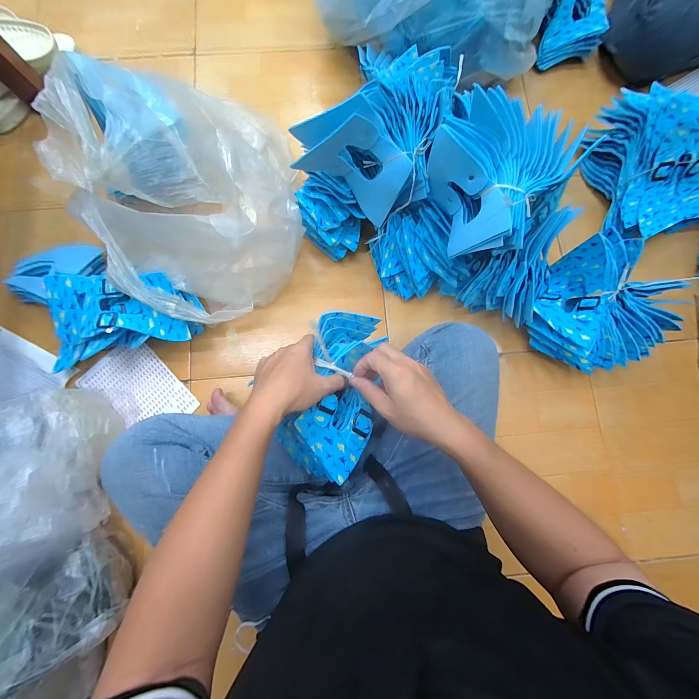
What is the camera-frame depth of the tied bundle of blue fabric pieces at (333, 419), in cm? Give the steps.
Edge pixels: (369, 316), (310, 475)
Physical size parallel to the image plane ≈ 23.4 cm
Size in pixels = √((369 - 310)² + (475 - 316)²) = 170 px
Focal length ≈ 300 px
Depth = focal length · physical size / size in pixels = 300 · 23.4 / 170 = 41.3 cm
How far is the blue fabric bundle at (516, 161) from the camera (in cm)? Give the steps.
Edge pixels: (497, 87), (497, 248)
Physical size parallel to the image plane ≈ 24.8 cm
Size in pixels = 248 - 87 = 161 px
Depth = focal length · physical size / size in pixels = 300 · 24.8 / 161 = 46.2 cm
